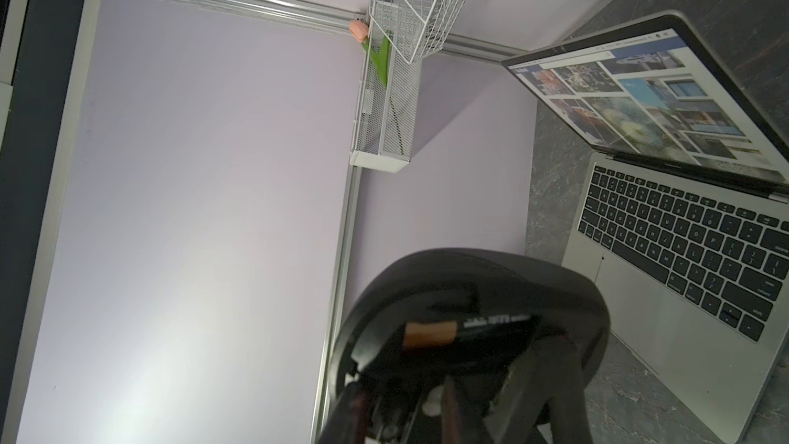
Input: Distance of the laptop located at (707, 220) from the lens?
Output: 364 millimeters
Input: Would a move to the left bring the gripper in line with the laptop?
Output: nope
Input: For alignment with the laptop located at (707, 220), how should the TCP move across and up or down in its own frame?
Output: 314 millimeters to the right, 91 millimeters down
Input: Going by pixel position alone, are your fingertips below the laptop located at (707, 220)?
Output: yep
